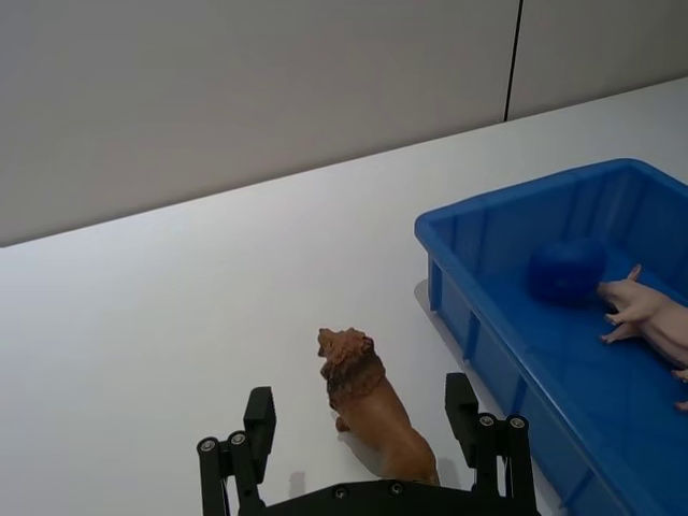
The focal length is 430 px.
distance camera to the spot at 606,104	21.2 inches
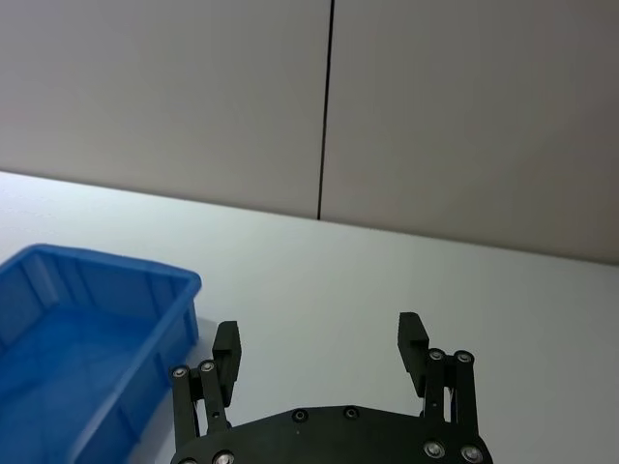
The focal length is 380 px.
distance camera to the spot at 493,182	18.5 inches
